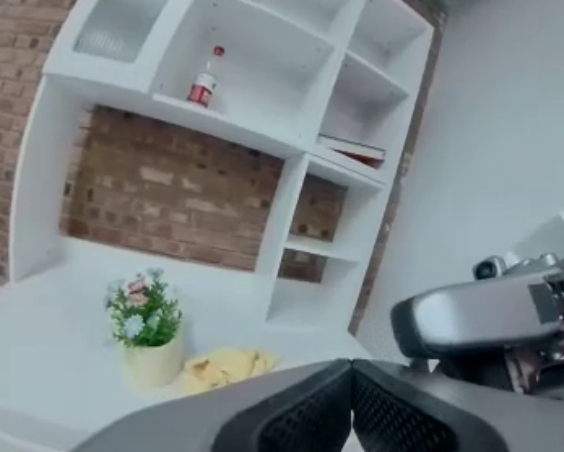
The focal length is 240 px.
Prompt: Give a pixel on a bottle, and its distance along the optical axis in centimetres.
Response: column 203, row 82, 66.5cm

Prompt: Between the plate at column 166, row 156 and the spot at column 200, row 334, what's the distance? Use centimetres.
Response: plate not visible

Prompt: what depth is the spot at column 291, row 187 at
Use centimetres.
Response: 70.6

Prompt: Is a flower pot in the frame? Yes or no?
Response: yes

